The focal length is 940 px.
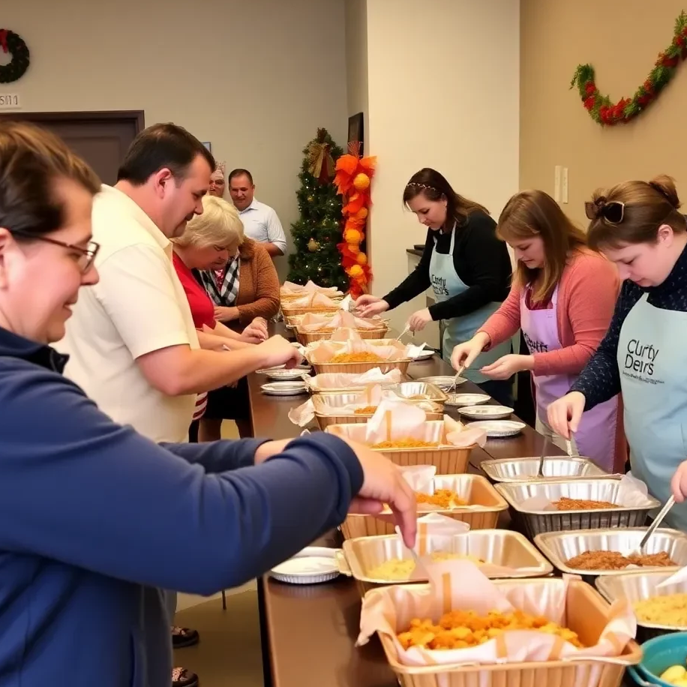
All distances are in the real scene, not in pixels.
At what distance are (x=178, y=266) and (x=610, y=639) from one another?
2.33 m

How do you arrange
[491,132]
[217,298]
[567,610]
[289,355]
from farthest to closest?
[491,132] → [217,298] → [289,355] → [567,610]

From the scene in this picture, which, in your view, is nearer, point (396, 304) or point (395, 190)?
point (396, 304)

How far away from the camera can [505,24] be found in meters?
6.13

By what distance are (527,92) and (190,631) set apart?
13.4ft

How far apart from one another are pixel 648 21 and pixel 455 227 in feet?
4.06

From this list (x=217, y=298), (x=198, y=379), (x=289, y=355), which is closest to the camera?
(x=198, y=379)

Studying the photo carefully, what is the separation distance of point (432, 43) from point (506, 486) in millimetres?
4768

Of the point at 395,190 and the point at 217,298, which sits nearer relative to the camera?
the point at 217,298

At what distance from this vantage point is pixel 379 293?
6416 mm

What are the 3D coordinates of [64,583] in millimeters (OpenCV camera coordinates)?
(-277, 239, 931)

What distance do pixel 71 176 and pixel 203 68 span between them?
710 cm

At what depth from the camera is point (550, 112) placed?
5.54 metres

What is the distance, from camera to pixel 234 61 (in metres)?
7.69

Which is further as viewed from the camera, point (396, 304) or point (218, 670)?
point (396, 304)

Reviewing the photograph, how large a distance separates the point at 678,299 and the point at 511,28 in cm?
448

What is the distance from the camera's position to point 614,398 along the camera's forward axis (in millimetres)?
3063

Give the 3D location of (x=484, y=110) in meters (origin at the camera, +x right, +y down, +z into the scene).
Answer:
(0.93, -1.53, 6.20)

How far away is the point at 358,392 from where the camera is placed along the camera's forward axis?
2848 mm

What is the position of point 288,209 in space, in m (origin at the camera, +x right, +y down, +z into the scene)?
(-0.47, -1.13, 7.94)

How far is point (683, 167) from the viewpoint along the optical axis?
3.86m

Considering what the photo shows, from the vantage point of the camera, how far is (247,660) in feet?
10.8

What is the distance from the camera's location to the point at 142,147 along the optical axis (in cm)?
226
